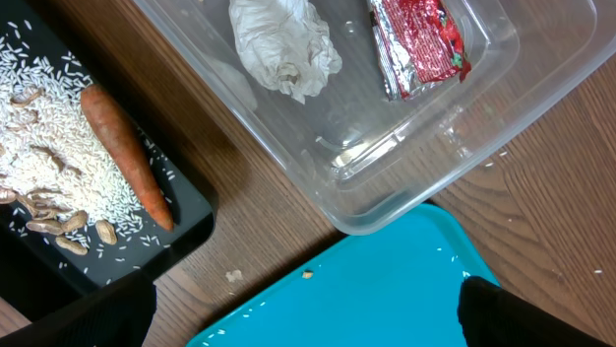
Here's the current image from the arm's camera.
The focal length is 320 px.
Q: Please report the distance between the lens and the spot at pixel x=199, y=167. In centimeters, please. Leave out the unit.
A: 27
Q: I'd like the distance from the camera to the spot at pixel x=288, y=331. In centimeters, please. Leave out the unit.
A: 31
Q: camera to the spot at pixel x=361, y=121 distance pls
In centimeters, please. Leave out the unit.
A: 26
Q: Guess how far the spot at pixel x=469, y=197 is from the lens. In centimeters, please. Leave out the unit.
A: 29
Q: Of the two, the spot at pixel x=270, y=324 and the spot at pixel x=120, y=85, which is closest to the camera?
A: spot at pixel x=120, y=85
